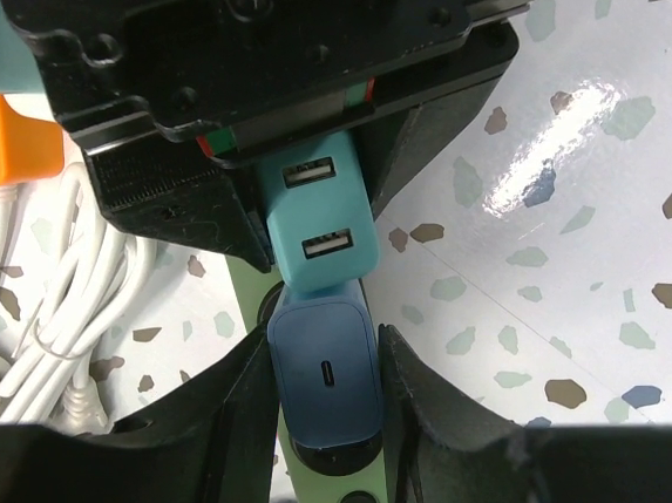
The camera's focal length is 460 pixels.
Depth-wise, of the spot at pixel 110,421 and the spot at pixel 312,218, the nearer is the spot at pixel 312,218.
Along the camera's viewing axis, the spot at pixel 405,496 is 3 inches out.
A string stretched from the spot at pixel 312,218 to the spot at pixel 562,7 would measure 5 inches.
